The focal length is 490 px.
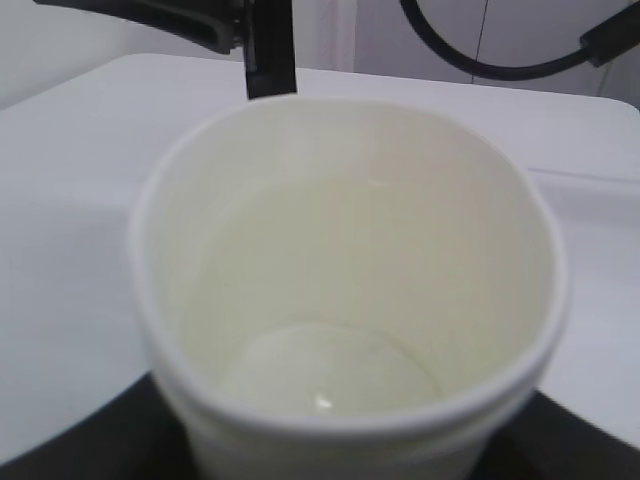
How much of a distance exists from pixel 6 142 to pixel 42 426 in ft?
0.98

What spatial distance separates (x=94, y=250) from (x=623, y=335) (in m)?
0.28

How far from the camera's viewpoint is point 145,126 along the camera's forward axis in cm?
43.7

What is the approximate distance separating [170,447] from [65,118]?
1.478 ft

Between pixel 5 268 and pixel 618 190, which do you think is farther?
pixel 618 190

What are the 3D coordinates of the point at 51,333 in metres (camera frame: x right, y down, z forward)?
(-0.125, 0.051, 0.231)

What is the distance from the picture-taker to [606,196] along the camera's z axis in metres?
0.34

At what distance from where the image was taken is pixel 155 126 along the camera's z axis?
437 millimetres

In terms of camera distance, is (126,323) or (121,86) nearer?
(126,323)

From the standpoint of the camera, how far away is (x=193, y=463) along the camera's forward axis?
3.28 inches

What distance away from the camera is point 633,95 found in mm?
861

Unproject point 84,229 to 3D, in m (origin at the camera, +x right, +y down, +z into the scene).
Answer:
(-0.144, 0.004, 0.302)

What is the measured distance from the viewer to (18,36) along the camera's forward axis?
478 millimetres

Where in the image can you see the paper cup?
(351, 290)

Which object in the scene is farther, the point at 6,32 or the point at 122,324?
the point at 6,32

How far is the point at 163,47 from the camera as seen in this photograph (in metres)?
0.68

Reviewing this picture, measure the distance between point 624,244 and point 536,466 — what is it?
0.28 meters

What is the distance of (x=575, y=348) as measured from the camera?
0.23m
